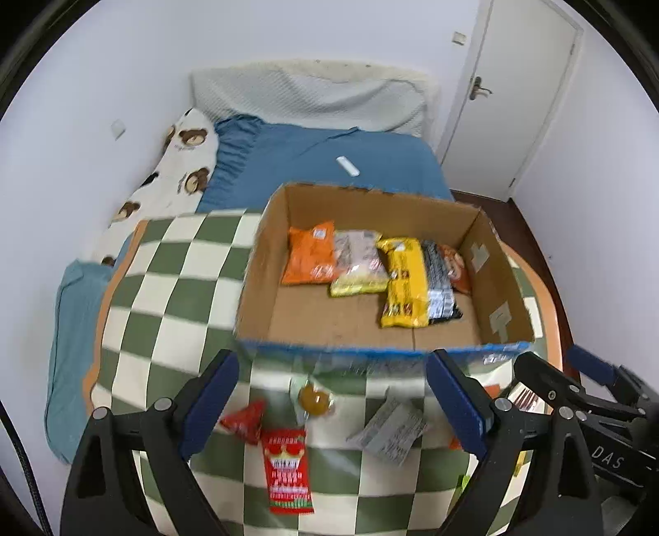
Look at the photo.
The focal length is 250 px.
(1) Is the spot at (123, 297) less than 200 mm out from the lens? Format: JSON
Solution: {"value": false}
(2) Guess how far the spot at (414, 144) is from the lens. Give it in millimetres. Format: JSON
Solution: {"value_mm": 1445}
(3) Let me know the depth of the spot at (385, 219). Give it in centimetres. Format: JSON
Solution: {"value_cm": 37.6}
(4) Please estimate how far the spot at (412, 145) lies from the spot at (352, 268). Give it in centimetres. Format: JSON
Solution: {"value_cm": 148.1}
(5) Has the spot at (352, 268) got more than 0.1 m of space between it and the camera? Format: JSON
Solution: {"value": true}
